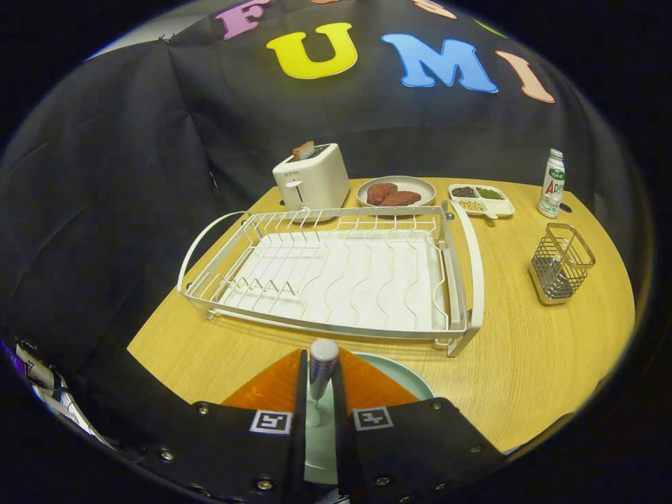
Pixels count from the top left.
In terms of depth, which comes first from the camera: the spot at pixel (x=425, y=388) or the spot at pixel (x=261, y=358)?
The spot at pixel (x=425, y=388).
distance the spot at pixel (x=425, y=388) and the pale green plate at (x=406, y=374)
Estimated: 3.0 cm.
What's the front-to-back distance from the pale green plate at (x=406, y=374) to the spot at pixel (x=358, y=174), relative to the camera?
57.9 cm more distance.
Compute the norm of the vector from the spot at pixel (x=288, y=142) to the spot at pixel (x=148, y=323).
Estimated: 77.0 cm.
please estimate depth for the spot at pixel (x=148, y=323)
Looks like 34.1 cm.
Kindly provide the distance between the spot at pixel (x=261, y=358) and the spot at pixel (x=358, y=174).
The distance is about 72.6 cm.
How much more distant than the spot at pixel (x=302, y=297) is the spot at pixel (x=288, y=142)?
Looks like 38.2 cm.
